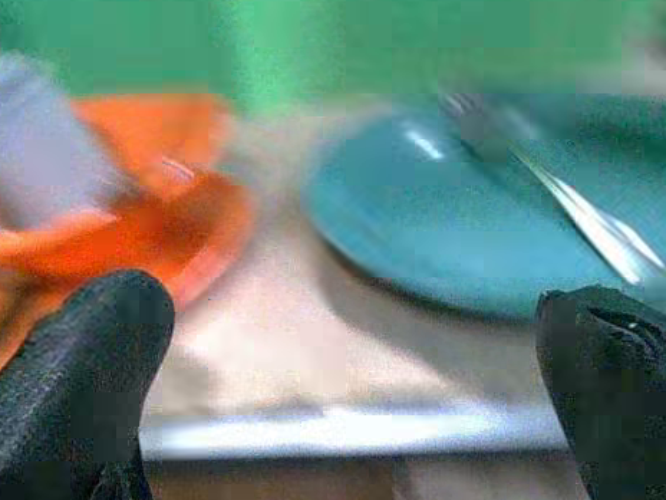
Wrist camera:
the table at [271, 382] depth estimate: 240 mm
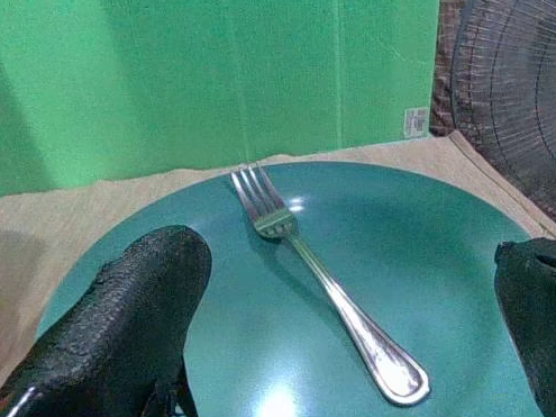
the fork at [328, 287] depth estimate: 223 mm
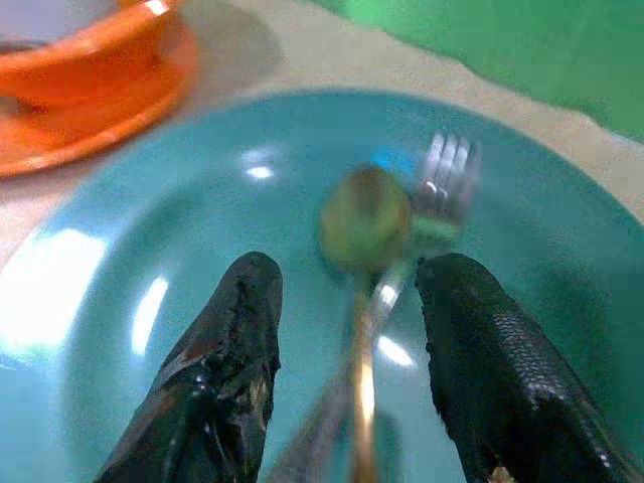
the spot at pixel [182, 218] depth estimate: 170 mm
